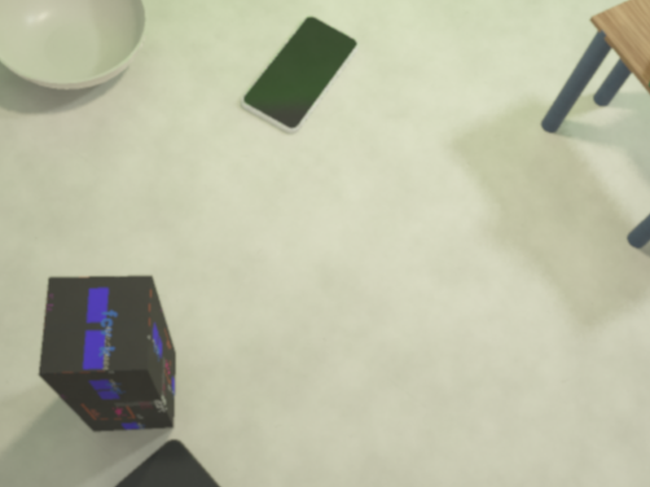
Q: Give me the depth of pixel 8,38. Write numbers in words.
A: Eighty-five centimetres.
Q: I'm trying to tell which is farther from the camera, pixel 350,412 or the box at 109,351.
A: Pixel 350,412.
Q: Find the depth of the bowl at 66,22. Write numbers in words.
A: Eighty-nine centimetres.
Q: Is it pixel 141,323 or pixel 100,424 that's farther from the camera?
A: Pixel 100,424.
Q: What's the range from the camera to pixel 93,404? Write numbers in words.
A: Sixty-two centimetres.
